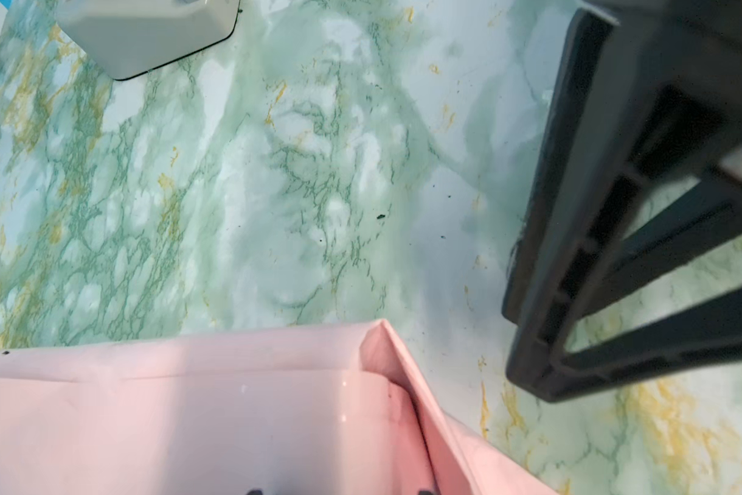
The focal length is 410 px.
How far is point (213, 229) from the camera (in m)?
0.232
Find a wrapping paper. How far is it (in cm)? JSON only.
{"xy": [42, 480], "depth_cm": 12.3}
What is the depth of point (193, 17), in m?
0.259
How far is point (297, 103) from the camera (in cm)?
23.0
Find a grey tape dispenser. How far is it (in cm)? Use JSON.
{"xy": [143, 10], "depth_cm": 25.8}
